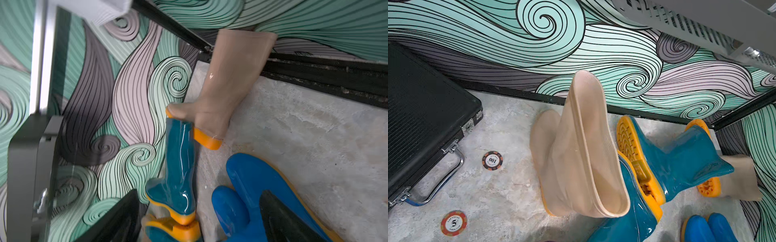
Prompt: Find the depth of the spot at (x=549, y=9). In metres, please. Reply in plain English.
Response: The spot at (x=549, y=9) sits about 0.387 m away.

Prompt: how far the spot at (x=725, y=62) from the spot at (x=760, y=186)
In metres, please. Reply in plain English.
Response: I'd say 0.461 m.

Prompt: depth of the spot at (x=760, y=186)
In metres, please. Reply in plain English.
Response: Around 0.649 m.

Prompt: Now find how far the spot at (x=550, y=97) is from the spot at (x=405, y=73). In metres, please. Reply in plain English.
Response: It's about 0.308 m.

